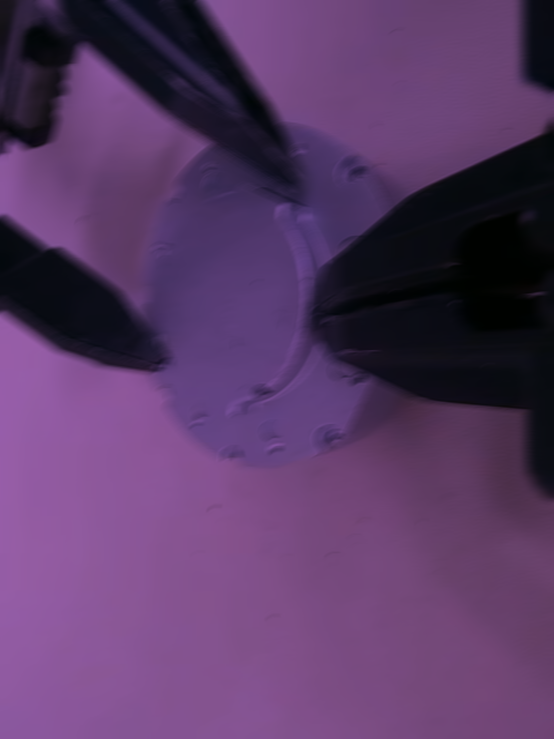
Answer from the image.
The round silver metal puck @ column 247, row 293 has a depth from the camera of 11.6 centimetres.
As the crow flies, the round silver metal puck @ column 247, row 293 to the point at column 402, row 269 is 5.7 centimetres.
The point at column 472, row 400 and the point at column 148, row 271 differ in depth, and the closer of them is the point at column 472, row 400.
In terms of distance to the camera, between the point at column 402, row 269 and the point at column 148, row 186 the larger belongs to the point at column 148, row 186.
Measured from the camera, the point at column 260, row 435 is 11.8 centimetres away.
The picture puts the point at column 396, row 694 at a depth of 12.3 centimetres.
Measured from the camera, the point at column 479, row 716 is 11.0 centimetres away.
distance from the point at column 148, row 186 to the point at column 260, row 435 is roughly 12.3 centimetres
